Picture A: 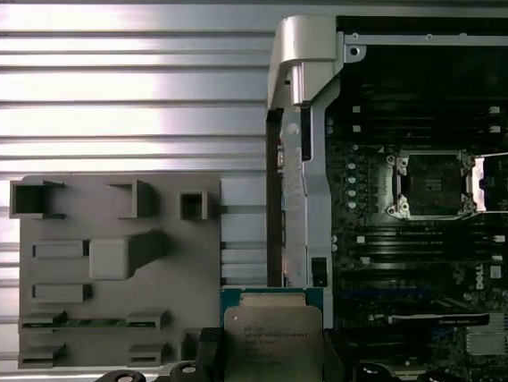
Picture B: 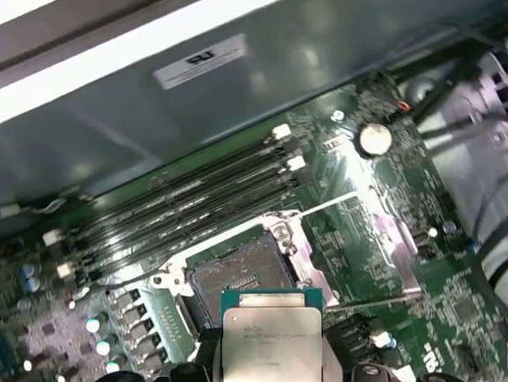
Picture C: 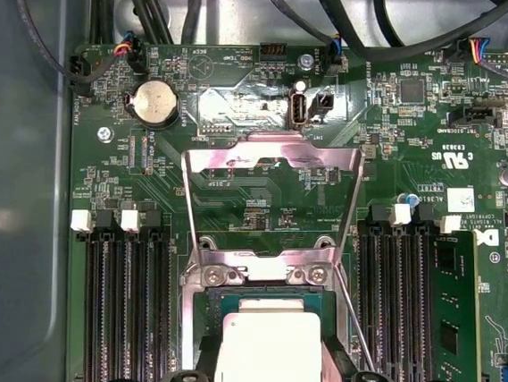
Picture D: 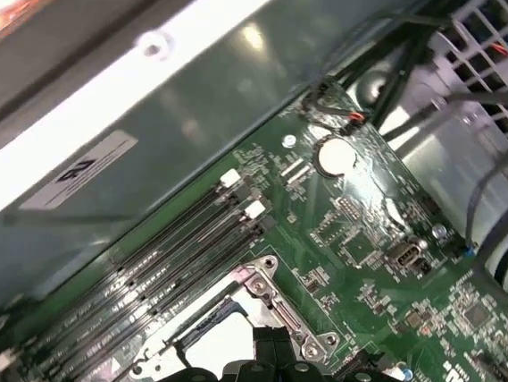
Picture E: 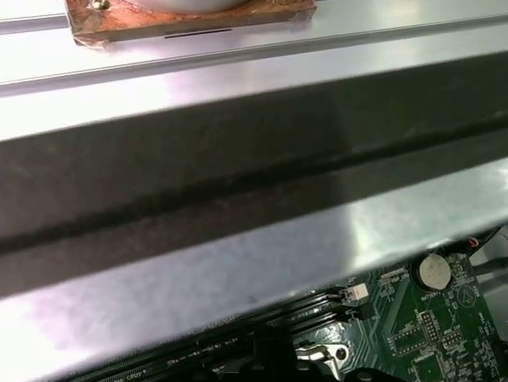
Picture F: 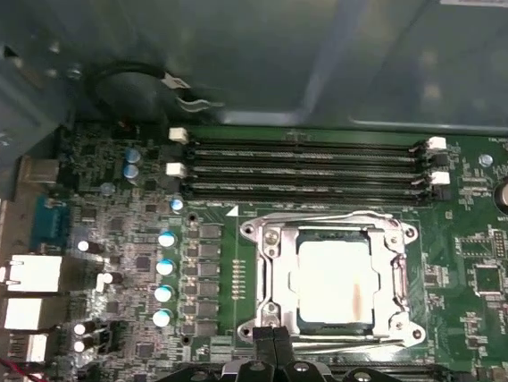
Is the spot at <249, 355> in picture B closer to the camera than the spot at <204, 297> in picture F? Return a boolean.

true

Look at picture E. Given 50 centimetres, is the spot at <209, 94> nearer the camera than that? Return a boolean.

true

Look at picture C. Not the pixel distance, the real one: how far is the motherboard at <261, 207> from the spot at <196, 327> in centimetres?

around 6.2 centimetres

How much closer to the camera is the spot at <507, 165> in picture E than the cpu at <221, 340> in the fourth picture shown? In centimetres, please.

14.8 centimetres

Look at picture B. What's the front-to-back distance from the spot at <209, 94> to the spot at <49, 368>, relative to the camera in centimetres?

around 6.5 centimetres

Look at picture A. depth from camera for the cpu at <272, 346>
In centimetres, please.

around 14.8 centimetres

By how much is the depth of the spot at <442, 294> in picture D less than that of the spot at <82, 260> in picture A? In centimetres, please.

18.0 centimetres

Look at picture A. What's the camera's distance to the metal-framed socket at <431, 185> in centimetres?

around 38.1 centimetres

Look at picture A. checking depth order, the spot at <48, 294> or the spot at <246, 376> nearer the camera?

the spot at <246, 376>

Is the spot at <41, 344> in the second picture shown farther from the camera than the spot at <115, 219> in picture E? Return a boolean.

true

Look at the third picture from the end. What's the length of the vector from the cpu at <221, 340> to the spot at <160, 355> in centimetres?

around 3.4 centimetres

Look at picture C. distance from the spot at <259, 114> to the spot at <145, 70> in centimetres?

around 5.7 centimetres

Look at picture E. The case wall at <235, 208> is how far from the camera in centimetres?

around 3.0 centimetres

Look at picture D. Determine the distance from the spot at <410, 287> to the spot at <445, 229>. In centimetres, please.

around 3.9 centimetres

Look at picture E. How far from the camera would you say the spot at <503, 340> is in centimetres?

around 19.5 centimetres

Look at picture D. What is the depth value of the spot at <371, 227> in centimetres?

around 20.2 centimetres

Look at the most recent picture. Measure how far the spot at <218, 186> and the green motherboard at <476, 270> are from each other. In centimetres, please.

around 15.8 centimetres

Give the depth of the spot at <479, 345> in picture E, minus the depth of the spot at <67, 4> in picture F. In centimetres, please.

7.0 centimetres

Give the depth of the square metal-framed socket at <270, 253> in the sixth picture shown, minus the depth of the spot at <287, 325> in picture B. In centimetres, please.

4.6 centimetres

